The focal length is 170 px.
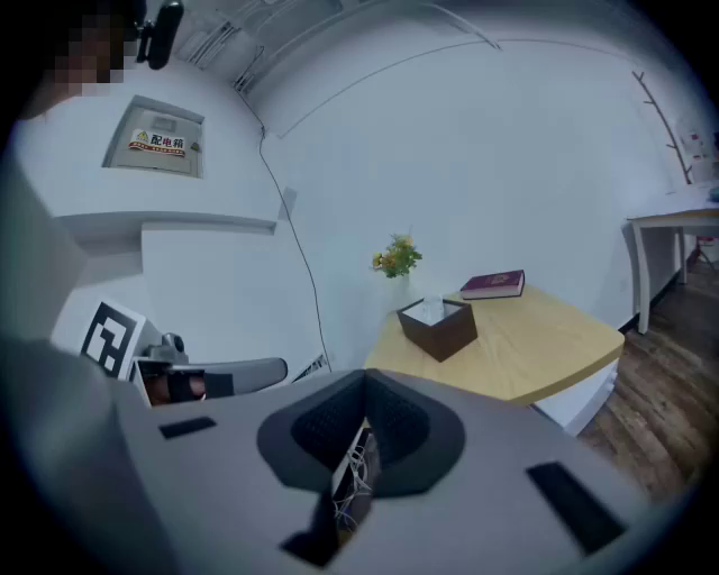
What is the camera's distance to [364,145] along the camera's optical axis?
76.6 centimetres

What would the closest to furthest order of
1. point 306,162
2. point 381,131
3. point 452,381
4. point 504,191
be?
point 452,381
point 504,191
point 381,131
point 306,162

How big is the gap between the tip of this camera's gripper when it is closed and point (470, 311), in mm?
374

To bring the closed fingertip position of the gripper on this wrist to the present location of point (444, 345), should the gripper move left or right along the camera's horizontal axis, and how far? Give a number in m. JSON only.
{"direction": "right", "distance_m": 0.196}

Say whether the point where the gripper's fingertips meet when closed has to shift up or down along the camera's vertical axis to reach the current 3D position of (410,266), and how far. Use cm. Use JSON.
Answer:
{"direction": "up", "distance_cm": 12.5}

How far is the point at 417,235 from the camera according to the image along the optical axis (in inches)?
30.04

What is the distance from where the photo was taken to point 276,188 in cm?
96.2

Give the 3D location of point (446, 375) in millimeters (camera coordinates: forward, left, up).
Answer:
(310, -178, -188)

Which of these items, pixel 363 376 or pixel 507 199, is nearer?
pixel 363 376

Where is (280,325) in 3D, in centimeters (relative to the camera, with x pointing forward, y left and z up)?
(82.4, 42.5, -20.5)

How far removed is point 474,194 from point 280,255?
108.0 centimetres

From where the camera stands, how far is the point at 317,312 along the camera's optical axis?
0.99m

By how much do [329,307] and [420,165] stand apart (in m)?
0.91

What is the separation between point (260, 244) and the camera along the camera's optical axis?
858 mm

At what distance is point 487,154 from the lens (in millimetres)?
565

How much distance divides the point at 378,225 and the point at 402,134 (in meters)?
0.51

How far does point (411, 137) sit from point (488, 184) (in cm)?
43.9

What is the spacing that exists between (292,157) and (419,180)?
859mm

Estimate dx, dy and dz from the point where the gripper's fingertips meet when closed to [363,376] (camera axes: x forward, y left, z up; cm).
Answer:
(0.0, -0.8, -0.9)

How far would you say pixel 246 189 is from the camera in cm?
77.9

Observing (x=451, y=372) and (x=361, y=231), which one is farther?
(x=361, y=231)

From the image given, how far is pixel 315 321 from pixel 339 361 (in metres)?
0.30

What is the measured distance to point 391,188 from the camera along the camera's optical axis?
0.76 metres

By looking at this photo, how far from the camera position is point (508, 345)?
0.960ft

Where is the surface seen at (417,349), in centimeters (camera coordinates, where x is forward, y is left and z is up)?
(45.3, -15.8, -18.2)

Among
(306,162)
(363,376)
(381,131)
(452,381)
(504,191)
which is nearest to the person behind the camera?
(363,376)
